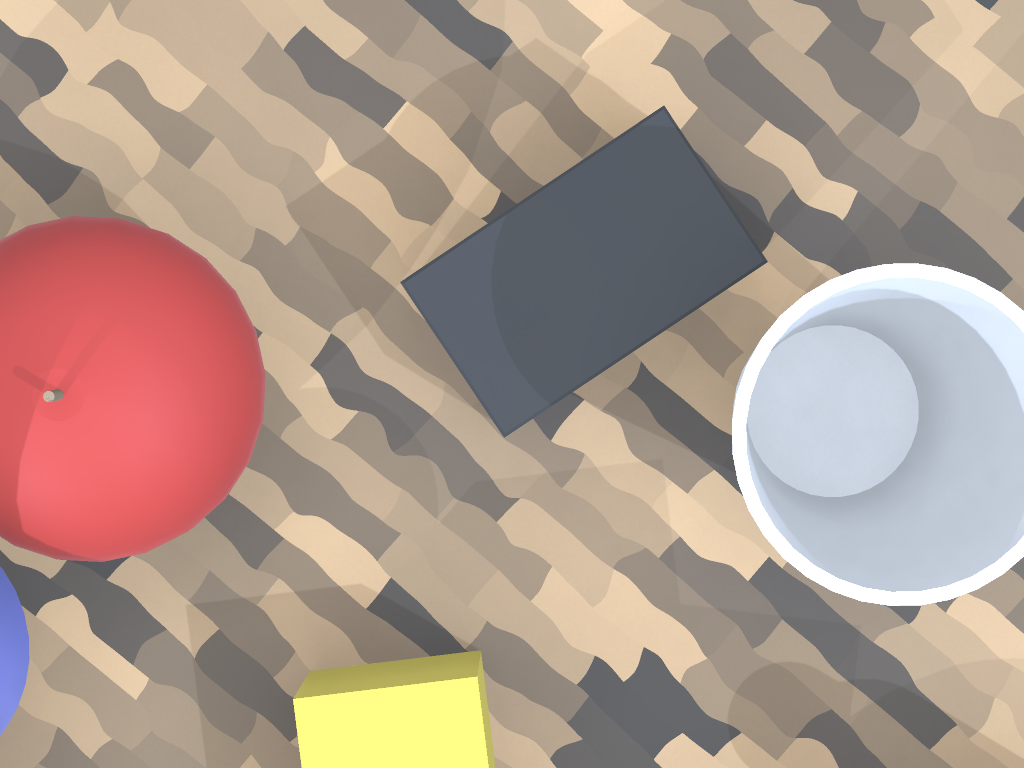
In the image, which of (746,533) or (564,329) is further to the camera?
(746,533)

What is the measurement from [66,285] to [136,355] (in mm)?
23

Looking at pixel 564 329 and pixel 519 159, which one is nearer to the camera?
pixel 564 329

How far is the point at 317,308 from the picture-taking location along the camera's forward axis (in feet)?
1.911

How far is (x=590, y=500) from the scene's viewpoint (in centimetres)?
58.4

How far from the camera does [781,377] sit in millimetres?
578

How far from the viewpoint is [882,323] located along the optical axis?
554mm

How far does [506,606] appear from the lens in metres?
0.585

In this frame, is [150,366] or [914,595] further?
[150,366]

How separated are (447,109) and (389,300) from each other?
52 mm

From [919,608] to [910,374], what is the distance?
0.062 metres

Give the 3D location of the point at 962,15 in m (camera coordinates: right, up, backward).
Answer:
(0.117, 0.096, -0.579)

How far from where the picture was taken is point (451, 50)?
1.902 ft

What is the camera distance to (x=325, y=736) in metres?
0.544

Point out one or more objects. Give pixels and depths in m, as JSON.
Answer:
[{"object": "cup", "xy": [888, 434], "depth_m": 0.578}]

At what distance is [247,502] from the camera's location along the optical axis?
0.584 metres

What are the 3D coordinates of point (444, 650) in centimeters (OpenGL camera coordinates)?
(-1.8, -7.0, -58.5)

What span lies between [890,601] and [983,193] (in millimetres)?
152
